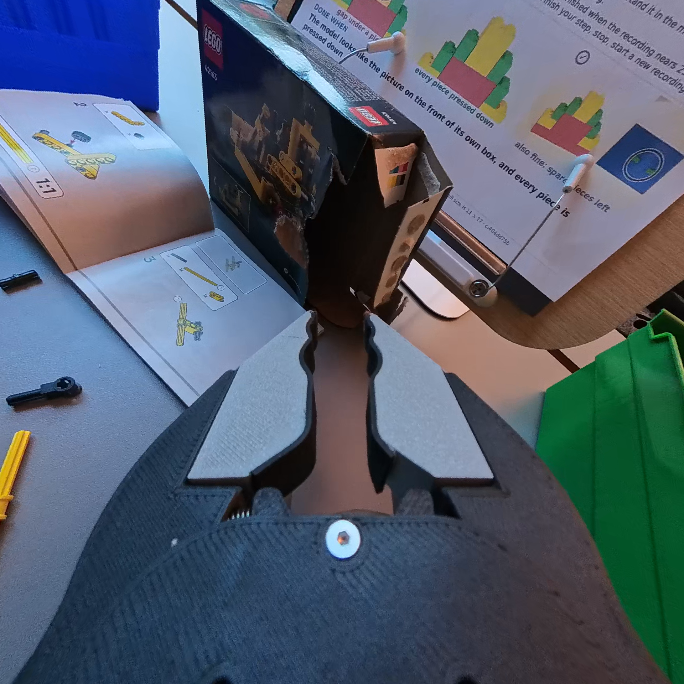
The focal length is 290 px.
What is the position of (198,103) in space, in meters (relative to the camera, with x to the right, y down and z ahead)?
(-0.165, -0.275, 0.331)

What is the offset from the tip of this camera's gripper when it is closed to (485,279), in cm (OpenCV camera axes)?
(9.5, -2.7, 3.6)

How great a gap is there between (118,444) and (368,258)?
0.160 m

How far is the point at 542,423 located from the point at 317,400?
7.55 inches

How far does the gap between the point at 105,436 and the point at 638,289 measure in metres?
0.302

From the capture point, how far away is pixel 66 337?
5.94 inches

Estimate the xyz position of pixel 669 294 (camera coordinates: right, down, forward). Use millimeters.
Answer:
(1656, -243, 1453)

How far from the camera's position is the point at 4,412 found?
0.126 metres

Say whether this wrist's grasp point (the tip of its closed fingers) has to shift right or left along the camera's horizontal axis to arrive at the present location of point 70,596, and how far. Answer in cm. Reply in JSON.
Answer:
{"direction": "left", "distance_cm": 4.3}

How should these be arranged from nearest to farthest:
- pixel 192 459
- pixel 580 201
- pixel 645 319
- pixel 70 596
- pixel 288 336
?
pixel 70 596
pixel 192 459
pixel 288 336
pixel 580 201
pixel 645 319

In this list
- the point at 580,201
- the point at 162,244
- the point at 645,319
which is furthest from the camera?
the point at 645,319

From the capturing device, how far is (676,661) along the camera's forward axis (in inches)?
3.54

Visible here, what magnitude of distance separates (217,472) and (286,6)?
12.97 inches

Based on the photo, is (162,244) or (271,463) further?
(162,244)

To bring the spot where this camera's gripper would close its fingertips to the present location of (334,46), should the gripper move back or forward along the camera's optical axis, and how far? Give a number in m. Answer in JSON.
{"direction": "forward", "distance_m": 0.060}

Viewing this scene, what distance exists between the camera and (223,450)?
0.069m

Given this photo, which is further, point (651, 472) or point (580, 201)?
point (580, 201)

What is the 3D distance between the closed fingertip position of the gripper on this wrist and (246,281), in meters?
0.095

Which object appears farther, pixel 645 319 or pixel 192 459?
pixel 645 319

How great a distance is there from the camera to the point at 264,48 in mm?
141

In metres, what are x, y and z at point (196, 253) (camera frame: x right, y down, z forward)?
(-0.104, -0.063, 0.205)

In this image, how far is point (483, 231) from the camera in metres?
0.197

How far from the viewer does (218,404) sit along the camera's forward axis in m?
0.082

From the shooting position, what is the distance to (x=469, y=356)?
0.259 metres

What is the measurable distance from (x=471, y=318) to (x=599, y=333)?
0.116m

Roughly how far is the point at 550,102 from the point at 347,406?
0.223 meters

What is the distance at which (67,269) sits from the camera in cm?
16.5
